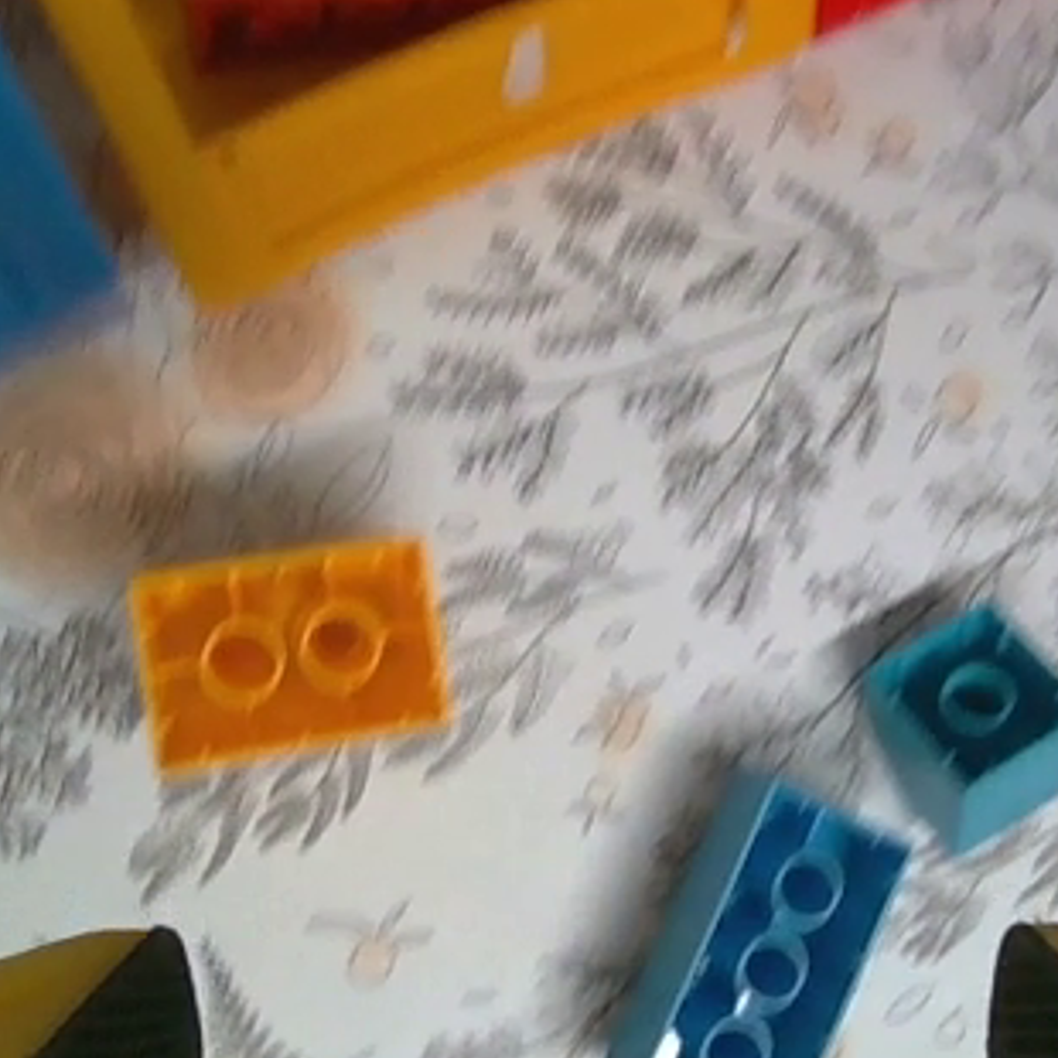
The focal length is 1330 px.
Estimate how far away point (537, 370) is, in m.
0.256
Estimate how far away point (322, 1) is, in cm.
22.0
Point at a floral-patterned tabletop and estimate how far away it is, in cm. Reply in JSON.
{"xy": [899, 332], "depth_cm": 27.4}
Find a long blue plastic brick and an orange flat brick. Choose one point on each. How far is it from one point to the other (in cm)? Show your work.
Long blue plastic brick: pixel (762, 964), depth: about 24.2 cm
Orange flat brick: pixel (284, 650), depth: about 21.5 cm
Gap in the image plane: about 10.1 cm
Depth gap = 24.2 - 21.5 = 2.7 cm
Distance = sqrt(gap in the image plane^2 + depth gap^2) = sqrt(10.1^2 + 2.7^2) = 10.5 cm
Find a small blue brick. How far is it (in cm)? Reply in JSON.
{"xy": [984, 718], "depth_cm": 25.3}
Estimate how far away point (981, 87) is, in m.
0.280
